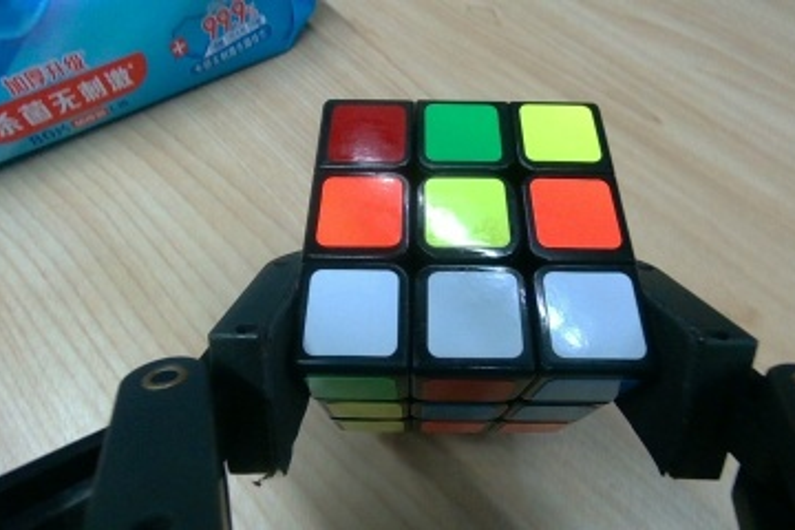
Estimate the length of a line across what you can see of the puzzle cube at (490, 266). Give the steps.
True span ~ 4.8 cm
Opposite edges: (305, 266), (634, 266)
Apparent span = 634 - 305 = 329 px
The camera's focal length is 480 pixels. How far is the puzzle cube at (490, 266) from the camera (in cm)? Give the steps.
Distance from the camera = focal length * true span / apparent span = 480 * 4.8 / 329 = 7.0 cm
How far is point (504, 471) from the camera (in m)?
0.136
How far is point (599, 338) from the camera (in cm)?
6.6
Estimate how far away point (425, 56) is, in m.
0.227
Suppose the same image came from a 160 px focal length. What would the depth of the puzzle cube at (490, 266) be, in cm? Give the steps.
Distance from the camera = focal length * true span / apparent span = 160 * 4.8 / 329 = 2.3 cm
